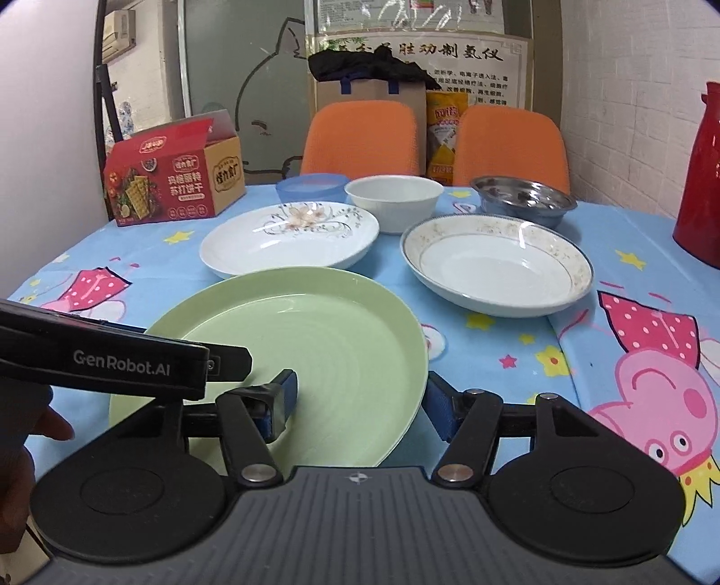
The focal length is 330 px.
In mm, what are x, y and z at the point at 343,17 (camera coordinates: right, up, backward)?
(-75, 1184, -1081)

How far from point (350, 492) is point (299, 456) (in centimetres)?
8.4

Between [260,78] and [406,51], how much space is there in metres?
0.703

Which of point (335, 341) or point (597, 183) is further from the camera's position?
point (597, 183)

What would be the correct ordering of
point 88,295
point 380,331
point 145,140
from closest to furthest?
point 380,331
point 88,295
point 145,140

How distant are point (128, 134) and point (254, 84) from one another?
1012 mm

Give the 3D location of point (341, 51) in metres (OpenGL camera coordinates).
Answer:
(-0.077, 0.981, -1.104)

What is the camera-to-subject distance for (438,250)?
1.065 feet

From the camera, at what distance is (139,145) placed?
0.435 meters

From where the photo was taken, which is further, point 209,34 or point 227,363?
point 209,34

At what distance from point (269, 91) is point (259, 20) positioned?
393 millimetres

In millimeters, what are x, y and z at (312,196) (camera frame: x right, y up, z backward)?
(-60, 119, -401)

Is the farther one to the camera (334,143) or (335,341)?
(334,143)

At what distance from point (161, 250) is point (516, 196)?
48.5 cm

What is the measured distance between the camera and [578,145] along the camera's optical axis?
986 mm

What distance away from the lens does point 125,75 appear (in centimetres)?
135.9

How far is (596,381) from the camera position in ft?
0.583

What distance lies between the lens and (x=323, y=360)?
167 millimetres

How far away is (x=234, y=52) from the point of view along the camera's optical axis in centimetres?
126.1

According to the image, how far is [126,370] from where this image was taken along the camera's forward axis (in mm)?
81

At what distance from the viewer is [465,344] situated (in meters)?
0.222

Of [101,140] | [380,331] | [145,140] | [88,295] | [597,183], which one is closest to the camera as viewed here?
[380,331]

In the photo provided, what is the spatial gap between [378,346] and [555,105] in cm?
149.6
